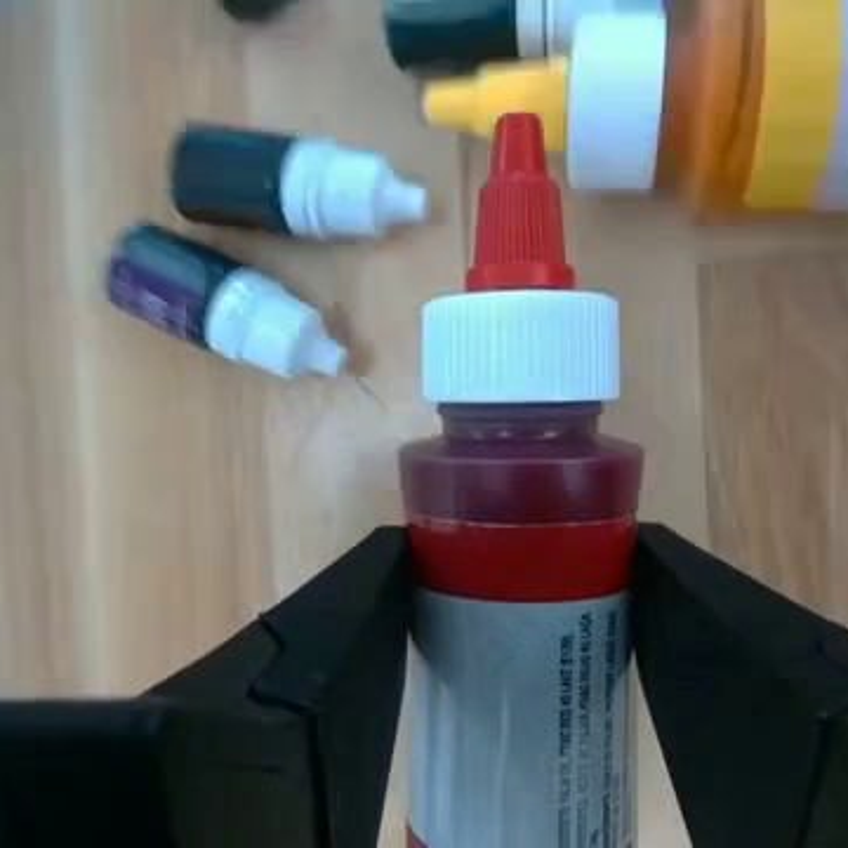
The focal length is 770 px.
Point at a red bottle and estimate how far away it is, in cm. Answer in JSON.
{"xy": [521, 486], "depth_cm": 9.1}
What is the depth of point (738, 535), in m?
0.143
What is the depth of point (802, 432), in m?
0.140
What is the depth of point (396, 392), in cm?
15.4
